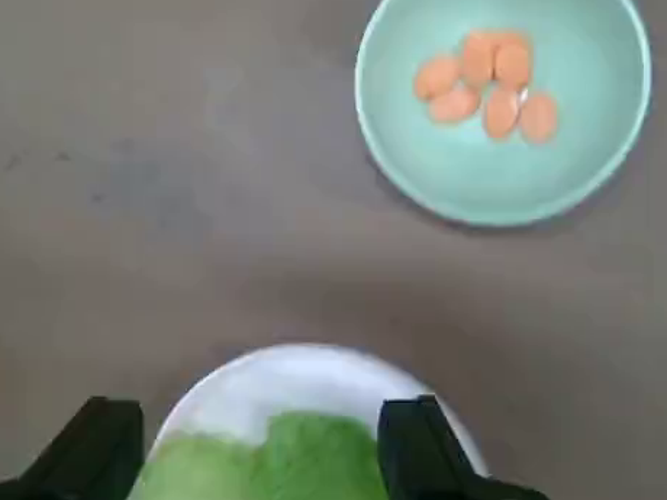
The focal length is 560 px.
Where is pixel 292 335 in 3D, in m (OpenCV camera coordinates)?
(-0.023, 0.047, 0.312)

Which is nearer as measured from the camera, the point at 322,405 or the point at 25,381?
the point at 322,405

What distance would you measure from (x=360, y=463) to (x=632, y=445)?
0.461 ft

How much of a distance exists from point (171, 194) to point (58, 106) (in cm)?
8.7

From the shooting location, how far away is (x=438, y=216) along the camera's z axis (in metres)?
0.302

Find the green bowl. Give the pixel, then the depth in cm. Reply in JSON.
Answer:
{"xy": [412, 34], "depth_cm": 28.2}

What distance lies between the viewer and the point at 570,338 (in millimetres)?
299

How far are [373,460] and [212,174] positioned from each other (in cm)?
17.8

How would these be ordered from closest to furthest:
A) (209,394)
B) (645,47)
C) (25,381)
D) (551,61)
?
1. (645,47)
2. (551,61)
3. (209,394)
4. (25,381)

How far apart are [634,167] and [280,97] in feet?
0.613

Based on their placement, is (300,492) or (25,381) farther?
(25,381)

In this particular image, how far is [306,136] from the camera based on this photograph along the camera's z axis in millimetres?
305

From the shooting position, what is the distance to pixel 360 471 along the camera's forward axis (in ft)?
0.986

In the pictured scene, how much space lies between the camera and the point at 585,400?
0.300 metres

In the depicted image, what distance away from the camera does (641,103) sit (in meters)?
0.247

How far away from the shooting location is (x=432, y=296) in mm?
304

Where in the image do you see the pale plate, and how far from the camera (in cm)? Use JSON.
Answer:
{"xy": [282, 383], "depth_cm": 30.2}

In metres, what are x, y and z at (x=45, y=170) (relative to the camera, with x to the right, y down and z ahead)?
(-0.170, -0.047, 0.320)

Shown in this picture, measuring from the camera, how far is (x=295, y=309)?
0.311 metres

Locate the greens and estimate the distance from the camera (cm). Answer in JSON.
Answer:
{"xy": [324, 497], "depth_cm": 30.0}
